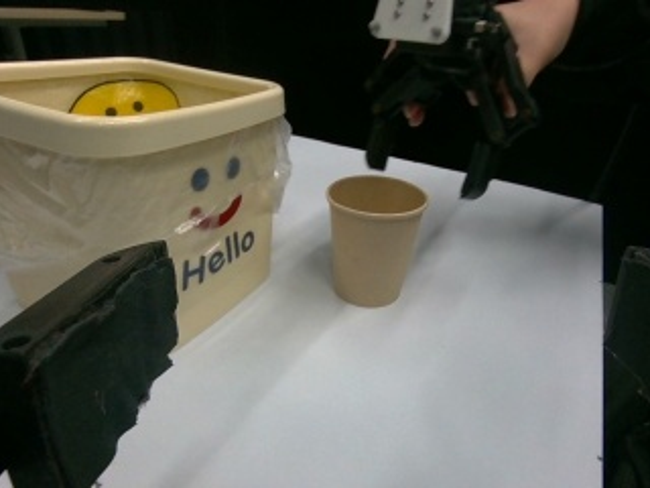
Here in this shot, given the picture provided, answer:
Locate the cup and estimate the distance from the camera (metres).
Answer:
(376,238), 0.295 metres

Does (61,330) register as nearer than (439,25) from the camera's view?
Yes

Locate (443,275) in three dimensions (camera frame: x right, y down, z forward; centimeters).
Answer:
(10.3, 2.7, 37.5)

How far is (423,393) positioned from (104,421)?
21.9 centimetres

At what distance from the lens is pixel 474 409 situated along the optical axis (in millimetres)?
250

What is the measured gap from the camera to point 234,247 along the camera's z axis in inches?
11.89

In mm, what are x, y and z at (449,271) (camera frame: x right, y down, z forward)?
(110, 24, 383)

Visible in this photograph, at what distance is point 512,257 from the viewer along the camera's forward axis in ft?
1.344

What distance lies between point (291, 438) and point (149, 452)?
70 mm

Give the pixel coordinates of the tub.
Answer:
[110,173]

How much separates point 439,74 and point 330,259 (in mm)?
176

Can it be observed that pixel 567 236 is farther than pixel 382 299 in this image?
Yes

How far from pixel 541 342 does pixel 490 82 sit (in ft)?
0.604

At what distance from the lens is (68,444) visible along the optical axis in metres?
0.063

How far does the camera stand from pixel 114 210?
0.225 m

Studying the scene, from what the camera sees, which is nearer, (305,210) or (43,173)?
(43,173)

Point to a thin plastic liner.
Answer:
(31, 218)

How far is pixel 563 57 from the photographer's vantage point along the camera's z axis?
1.152ft

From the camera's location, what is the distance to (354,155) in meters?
0.654

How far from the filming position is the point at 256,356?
0.928ft
